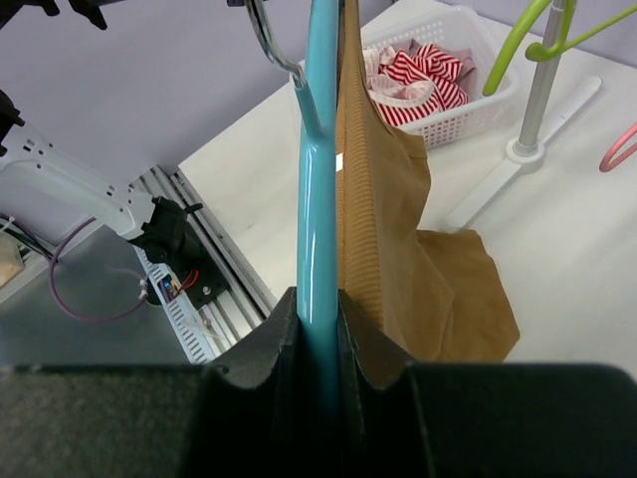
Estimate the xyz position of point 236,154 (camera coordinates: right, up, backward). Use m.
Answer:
(-0.183, 0.188, -0.828)

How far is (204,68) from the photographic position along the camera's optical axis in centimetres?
81.6

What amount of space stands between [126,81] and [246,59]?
256mm

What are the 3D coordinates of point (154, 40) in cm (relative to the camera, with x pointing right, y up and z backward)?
(-31.7, 38.3, -72.9)

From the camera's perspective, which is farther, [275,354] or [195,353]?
[195,353]

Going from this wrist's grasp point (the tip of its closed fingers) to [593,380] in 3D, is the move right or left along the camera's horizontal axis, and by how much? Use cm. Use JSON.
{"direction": "right", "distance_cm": 2.5}

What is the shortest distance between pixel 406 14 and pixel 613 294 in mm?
749

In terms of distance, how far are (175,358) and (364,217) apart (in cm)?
56.0

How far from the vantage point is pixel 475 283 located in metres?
0.53

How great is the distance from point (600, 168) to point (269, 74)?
0.70 metres

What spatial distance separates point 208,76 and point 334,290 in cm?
84.5

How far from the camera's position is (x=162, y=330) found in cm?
65.6

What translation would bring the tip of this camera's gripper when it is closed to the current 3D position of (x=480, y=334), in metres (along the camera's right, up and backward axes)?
(0.203, -0.097, -0.347)

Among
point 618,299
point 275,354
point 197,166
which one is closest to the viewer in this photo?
point 275,354

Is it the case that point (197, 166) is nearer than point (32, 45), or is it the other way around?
point (32, 45)

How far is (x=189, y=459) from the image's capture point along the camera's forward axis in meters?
0.03

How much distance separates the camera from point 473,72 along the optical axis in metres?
0.67

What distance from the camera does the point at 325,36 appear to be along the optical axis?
14.3 centimetres

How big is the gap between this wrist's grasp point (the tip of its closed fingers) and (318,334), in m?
0.04

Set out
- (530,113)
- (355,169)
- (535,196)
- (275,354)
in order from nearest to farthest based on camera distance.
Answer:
(275,354), (355,169), (530,113), (535,196)

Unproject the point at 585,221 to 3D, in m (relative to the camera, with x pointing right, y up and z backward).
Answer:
(0.367, 0.030, -0.538)

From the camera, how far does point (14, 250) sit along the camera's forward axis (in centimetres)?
84.5

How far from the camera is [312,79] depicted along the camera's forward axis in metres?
0.13

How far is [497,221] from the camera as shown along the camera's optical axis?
57.7 centimetres

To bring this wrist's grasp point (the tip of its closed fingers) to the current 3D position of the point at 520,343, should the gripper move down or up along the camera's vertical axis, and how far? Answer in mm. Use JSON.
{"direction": "down", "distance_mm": 106}

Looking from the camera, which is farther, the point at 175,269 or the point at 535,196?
the point at 175,269
